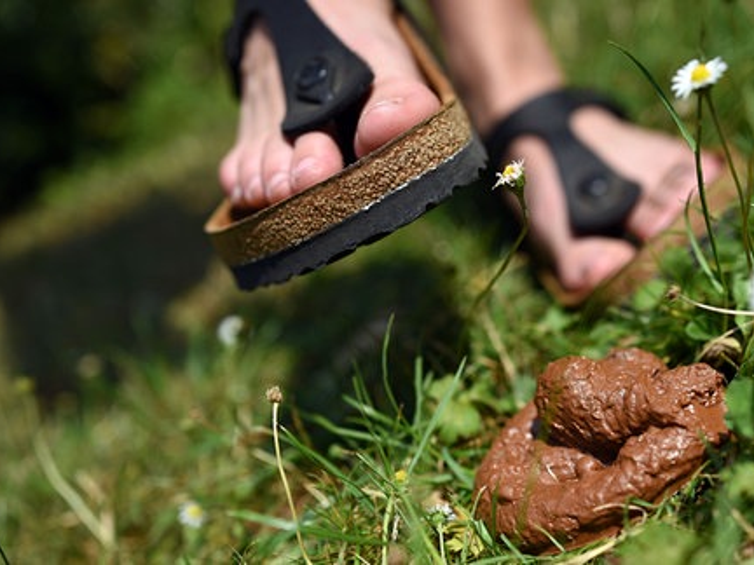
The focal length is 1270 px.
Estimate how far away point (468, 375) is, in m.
0.490
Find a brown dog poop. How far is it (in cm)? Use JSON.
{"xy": [597, 447], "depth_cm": 40.8}
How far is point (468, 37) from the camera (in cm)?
57.7
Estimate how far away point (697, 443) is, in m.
0.383
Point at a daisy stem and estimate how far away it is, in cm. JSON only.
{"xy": [704, 199], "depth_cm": 40.1}
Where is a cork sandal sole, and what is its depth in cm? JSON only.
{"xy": [355, 192], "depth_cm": 44.2}
